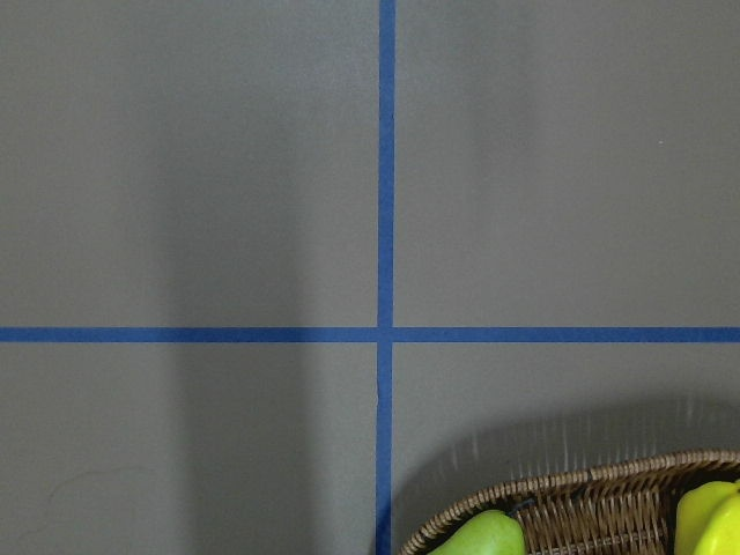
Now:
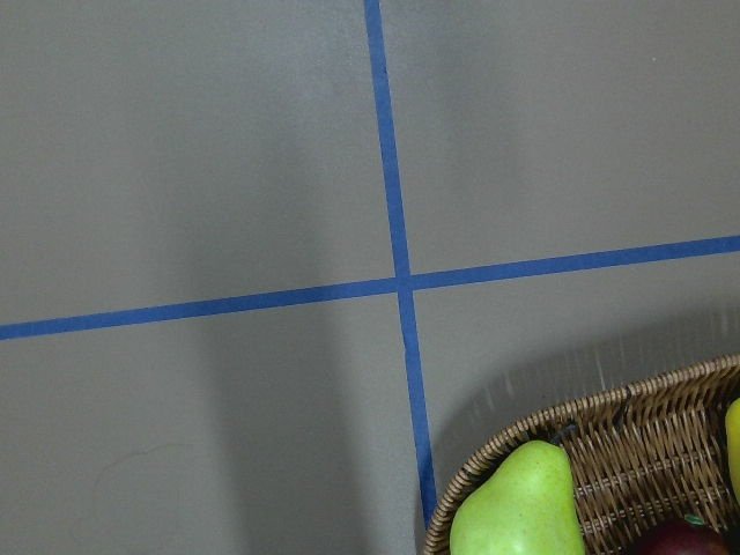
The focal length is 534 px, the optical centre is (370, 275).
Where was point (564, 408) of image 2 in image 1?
[526, 485]
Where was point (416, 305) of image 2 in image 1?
[395, 358]
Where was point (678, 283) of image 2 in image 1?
[651, 367]
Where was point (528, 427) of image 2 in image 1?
[489, 499]
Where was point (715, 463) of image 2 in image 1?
[661, 544]
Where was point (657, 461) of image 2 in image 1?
[607, 537]
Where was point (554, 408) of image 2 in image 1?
[516, 483]
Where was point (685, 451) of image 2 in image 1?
[634, 530]
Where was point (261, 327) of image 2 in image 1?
[236, 361]
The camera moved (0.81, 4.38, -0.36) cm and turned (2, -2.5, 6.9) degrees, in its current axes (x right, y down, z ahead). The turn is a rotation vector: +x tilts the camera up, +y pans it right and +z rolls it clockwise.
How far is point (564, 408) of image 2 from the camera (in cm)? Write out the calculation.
Match in image 1: (526, 485)
Lens distortion: small
Corrected for the turn = (526, 485) rotated by (-2, 2.5, -6.9) degrees = (580, 488)
Shift in y = 488 - 408 = 80 px
Pixels from centre = 488 - 275 = 213 px
Depth = (focal length * move down - pixels from centre * move ahead) / shift = (534 * 4.38 - 213 * (-0.36)) / 80 = (2338.92 - (-76.68)) / 80 = 2415.6 / 80 = 30.2 cm
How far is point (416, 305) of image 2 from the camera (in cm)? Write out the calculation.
Match in image 1: (395, 358)
Lens distortion: small
Corrected for the turn = (395, 358) rotated by (-2, 2.5, -6.9) degrees = (430, 372)
Shift in y = 372 - 305 = 67 px
Pixels from centre = 372 - 275 = 97 px
Depth = (focal length * move down - pixels from centre * move ahead) / shift = (534 * 4.38 - 97 * (-0.36)) / 67 = (2338.92 - (-34.92)) / 67 = 2373.84 / 67 = 35.4 cm
